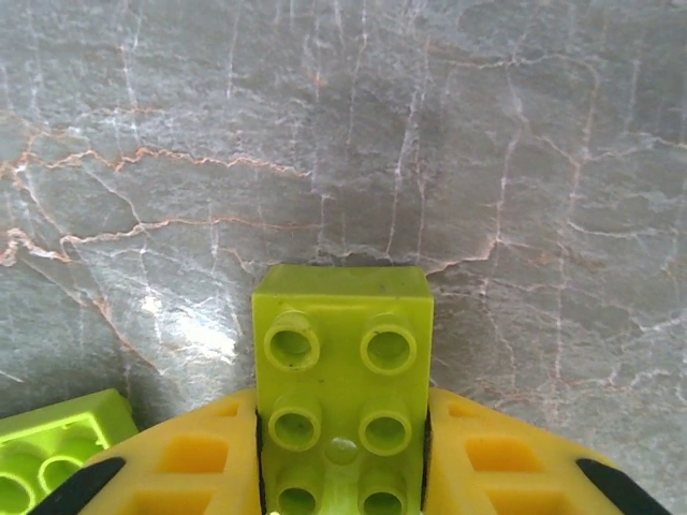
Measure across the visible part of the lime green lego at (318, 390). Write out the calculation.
Physical span ≈ 3.1 cm
Opposite edges: (258, 390), (427, 390)
Span in the image = 427 − 258 = 169 px
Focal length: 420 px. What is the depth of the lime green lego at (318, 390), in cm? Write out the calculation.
Depth = focal length × physical span / span in the image = 420 × 3.1 / 169 = 7.7 cm
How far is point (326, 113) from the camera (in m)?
0.084
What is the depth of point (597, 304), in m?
0.092
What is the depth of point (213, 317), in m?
0.097
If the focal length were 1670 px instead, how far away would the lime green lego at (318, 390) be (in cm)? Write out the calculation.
Depth = focal length × physical span / span in the image = 1670 × 3.1 / 169 = 30.6 cm
